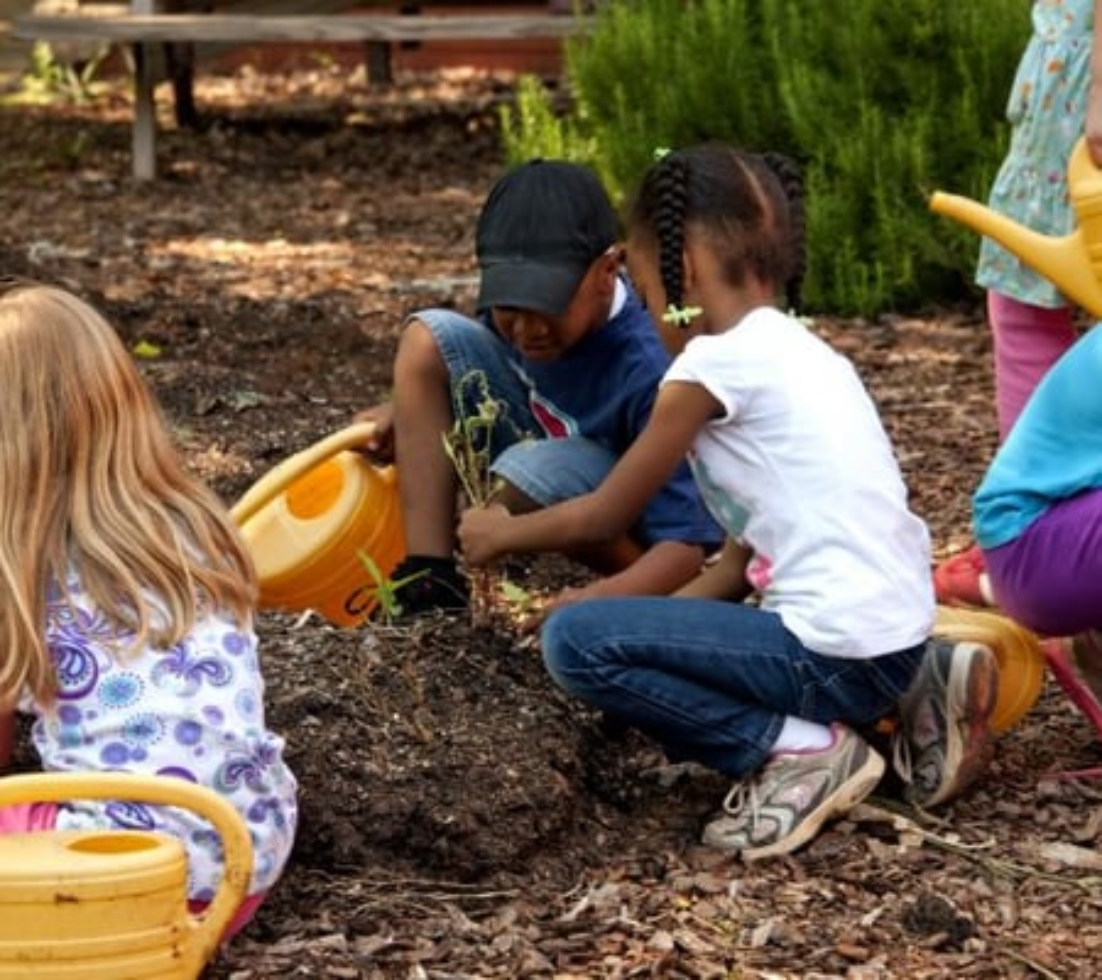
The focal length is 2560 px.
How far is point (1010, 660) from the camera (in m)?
3.648
